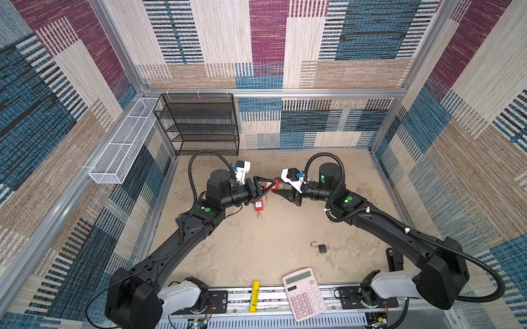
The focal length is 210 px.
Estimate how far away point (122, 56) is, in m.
0.815
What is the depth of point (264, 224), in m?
0.943
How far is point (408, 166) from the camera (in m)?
0.979
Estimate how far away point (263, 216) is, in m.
0.962
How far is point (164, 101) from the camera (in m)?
0.961
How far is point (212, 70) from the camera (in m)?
0.901
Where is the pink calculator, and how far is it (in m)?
(307, 300), 0.731 m
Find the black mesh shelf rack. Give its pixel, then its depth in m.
(187, 119), 1.105 m
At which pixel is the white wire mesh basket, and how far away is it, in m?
(114, 164), 0.718 m
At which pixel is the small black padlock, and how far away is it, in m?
(322, 247), 0.858 m
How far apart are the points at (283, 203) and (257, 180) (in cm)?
39.9
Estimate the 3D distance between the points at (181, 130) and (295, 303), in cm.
97.4
